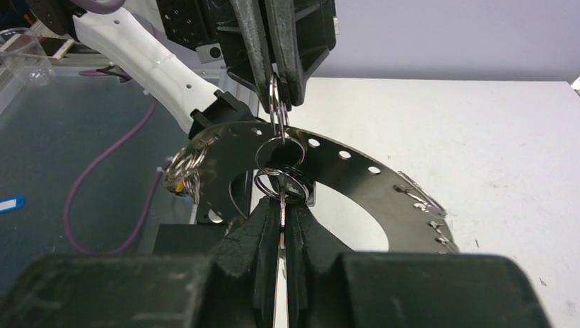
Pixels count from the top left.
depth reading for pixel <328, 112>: 63 cm
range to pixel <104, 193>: 50 cm
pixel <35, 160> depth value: 53 cm
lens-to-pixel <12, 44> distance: 63 cm
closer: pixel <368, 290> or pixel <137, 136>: pixel <368, 290>
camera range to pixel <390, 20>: 61 cm
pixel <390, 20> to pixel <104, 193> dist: 62 cm
